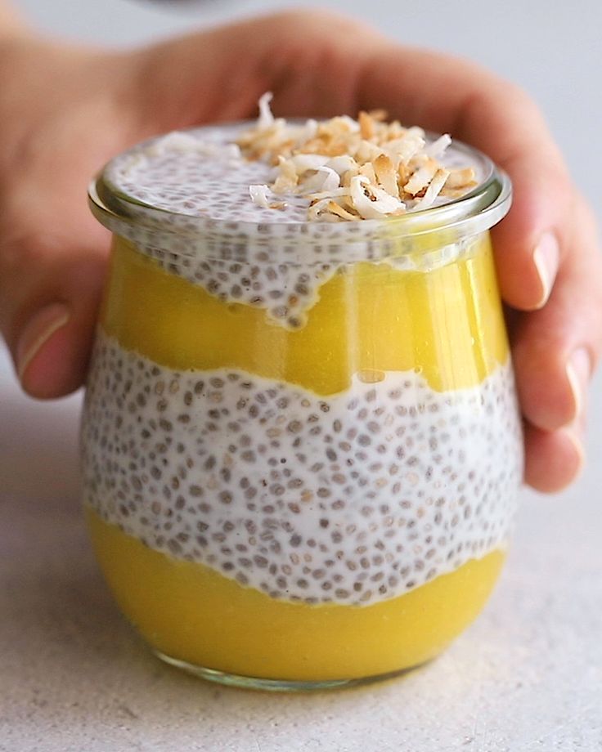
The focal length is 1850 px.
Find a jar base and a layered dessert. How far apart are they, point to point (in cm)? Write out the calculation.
Jar base: at (278, 684), depth ≈ 30.3 cm
Layered dessert: at (298, 402), depth ≈ 28.0 cm
Difference across the image ≈ 4.7 cm
Depth difference = 30.3 − 28.0 = 2.3 cm
Straight-line distance = √(difference across the image² + depth difference²) = √(4.7² + 2.3²) = 5.2 cm
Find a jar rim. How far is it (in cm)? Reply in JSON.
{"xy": [324, 234], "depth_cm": 27.2}
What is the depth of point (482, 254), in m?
0.300
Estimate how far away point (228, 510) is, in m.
0.285
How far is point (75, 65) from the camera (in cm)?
41.6
